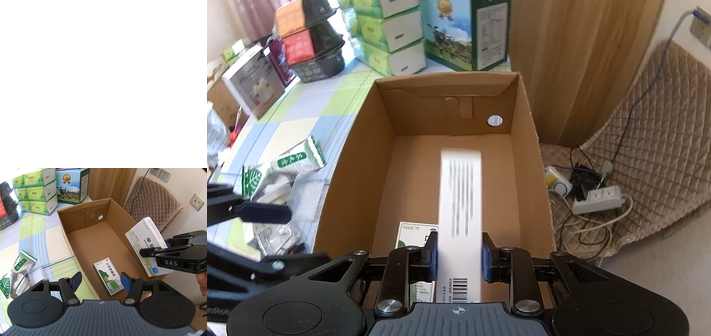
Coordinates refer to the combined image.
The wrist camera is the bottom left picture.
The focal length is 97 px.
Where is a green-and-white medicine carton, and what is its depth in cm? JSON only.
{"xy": [109, 276], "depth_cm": 28.9}
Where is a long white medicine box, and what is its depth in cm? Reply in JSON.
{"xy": [146, 240], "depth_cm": 17.8}
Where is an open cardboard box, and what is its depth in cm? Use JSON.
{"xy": [72, 225], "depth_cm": 35.4}
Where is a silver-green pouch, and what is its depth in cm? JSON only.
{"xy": [19, 266], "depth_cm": 24.0}
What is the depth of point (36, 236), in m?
0.35
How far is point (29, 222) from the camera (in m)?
0.38
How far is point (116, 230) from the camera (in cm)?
40.4
